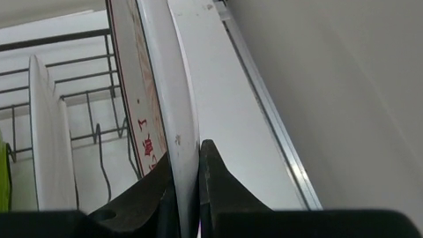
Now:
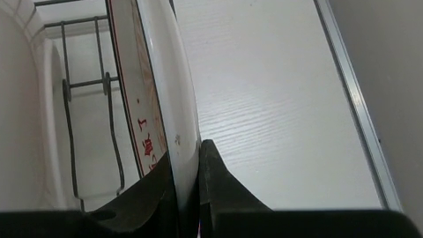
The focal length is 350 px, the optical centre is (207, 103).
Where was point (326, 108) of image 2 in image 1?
[259, 144]
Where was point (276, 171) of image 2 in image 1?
hidden
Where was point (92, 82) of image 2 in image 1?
[85, 136]
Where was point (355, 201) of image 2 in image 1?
hidden
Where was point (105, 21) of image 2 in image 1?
[94, 94]
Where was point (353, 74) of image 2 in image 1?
[279, 120]
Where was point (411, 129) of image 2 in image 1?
[321, 154]
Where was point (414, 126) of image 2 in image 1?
[322, 151]
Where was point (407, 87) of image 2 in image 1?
[313, 124]
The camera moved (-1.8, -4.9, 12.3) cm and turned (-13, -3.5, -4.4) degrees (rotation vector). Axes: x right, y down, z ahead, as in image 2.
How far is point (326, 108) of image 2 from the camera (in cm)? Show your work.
Same point in image 1: (259, 144)
Lens distortion: small
Corrected for the turn = (259, 144) rotated by (13, 3.5, 4.4) degrees = (281, 69)
Shift in x = 281 - 326 = -45 px
Pixels from centre = 281 - 207 = 74 px
Depth = (focal length · move right - pixels from centre · move ahead) / shift = (350 · (-1.8) - 74 · 12.3) / (-45) = (-630 - 910.2) / (-45) = -1540.2 / (-45) = 34.2 cm
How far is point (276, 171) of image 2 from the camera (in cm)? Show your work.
Same point in image 1: hidden, so can't triangulate
Depth ≈ 31.8 cm
